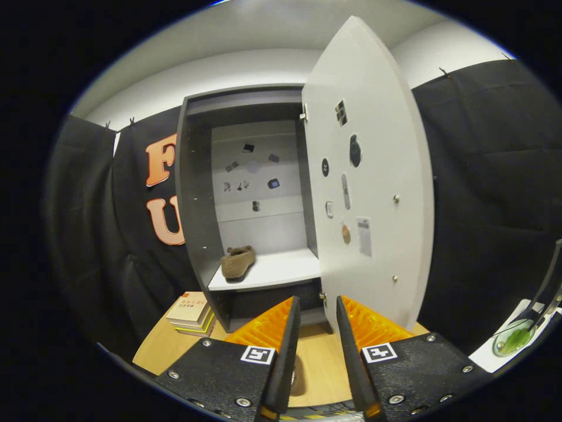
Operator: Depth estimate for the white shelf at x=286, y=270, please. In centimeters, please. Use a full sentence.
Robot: The z-distance from the camera to the white shelf at x=286, y=270 is 51.8 centimeters.
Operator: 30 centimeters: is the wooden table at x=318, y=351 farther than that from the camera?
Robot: yes
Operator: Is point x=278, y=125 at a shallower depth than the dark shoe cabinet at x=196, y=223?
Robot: no
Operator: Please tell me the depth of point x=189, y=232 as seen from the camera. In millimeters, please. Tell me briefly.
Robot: The distance from the camera to point x=189, y=232 is 445 millimeters.
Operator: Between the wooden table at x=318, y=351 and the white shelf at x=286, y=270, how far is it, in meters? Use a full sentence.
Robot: Taking depth into account, the white shelf at x=286, y=270 and the wooden table at x=318, y=351 are 0.326 meters apart.
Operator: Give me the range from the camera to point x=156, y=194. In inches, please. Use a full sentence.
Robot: In this image, the depth of point x=156, y=194 is roughly 32.9 inches.
